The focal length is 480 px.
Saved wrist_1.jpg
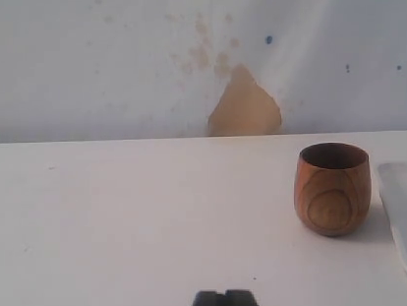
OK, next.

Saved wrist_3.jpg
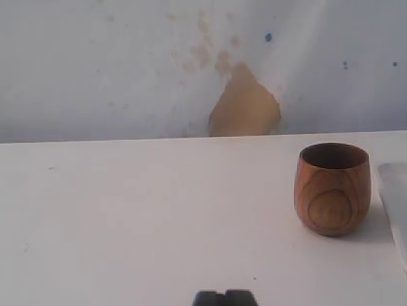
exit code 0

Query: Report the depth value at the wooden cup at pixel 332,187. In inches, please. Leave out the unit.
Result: 17.8
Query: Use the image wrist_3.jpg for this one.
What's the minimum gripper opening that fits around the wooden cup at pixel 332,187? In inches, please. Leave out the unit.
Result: 2.9
